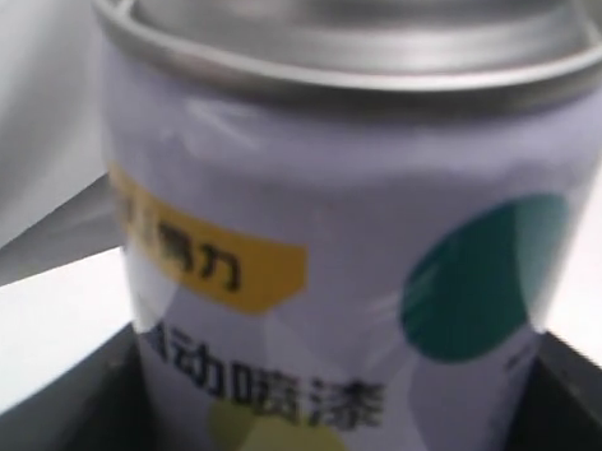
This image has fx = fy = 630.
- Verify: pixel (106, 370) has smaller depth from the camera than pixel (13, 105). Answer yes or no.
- Yes
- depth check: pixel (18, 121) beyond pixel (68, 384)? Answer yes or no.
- Yes
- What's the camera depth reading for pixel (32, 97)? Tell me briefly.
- Judging by eye, pixel (32, 97) is 652 mm from the camera.
